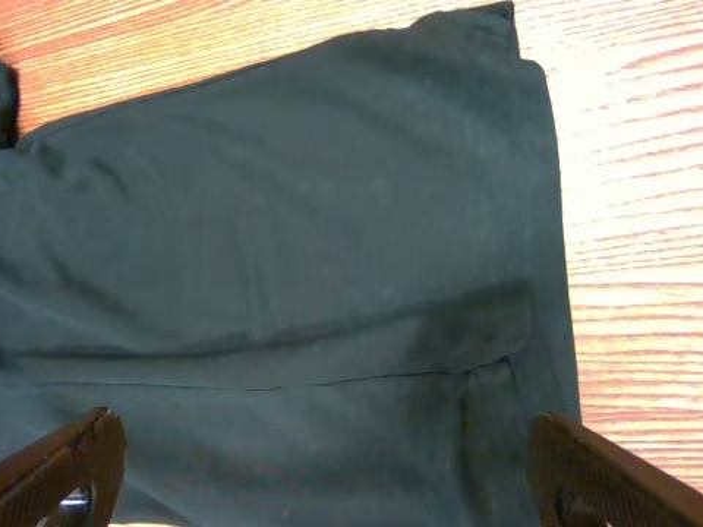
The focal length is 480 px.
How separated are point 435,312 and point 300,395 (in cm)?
10.2

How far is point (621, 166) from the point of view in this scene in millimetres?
263

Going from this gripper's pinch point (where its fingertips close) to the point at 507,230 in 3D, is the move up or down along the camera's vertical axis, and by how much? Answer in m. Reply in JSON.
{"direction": "up", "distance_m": 0.053}

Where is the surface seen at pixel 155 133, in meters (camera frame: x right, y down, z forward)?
(-0.139, -0.092, 0.329)

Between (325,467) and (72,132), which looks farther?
(72,132)

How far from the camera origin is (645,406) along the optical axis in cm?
26.2

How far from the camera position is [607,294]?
266 mm

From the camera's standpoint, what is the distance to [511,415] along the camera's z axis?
0.277m

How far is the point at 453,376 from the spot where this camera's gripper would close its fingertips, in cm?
20.3

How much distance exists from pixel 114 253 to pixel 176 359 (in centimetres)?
9.1

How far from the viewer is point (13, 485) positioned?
0.060 meters

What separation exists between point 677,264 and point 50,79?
43.8 centimetres

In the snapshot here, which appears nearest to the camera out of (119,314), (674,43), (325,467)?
(674,43)

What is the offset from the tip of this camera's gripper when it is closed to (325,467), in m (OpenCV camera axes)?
(-0.011, 0.096, 0.209)

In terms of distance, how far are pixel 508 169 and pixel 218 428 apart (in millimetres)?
250

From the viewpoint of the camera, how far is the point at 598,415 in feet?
0.877

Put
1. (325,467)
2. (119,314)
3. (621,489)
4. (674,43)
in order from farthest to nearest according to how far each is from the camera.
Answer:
(119,314) → (325,467) → (674,43) → (621,489)

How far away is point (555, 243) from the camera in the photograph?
271 mm

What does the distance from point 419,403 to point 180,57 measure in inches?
11.08

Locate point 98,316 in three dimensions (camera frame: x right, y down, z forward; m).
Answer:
(-0.188, 0.040, 0.341)

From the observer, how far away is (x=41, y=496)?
0.066 m

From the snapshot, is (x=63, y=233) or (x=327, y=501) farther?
(x=63, y=233)

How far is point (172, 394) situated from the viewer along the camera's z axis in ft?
1.081

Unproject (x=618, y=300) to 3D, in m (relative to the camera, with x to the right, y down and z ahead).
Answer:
(0.144, 0.020, 0.264)

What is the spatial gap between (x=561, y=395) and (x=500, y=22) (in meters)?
0.215

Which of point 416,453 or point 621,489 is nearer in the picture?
point 621,489

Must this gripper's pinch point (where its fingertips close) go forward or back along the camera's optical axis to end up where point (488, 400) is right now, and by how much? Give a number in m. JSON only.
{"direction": "forward", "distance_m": 0.185}
